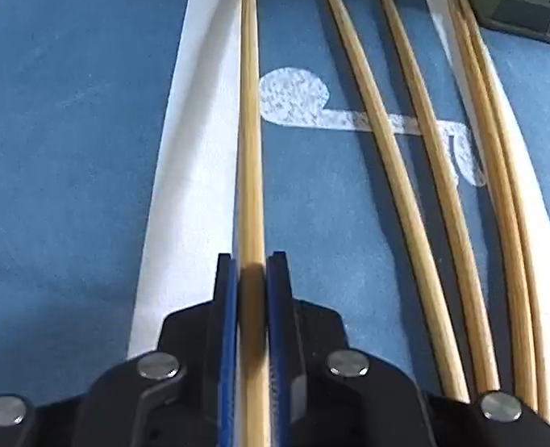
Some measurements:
sensor-to-point at (x=340, y=390) distance: 74 mm
estimated 3D distance, the point at (x=1, y=148) to the point at (x=150, y=212): 65 mm
depth to the point at (x=227, y=309): 95 mm
camera-to-point at (x=434, y=221) distance: 181 mm
the point at (x=484, y=286) distance to camera: 171 mm
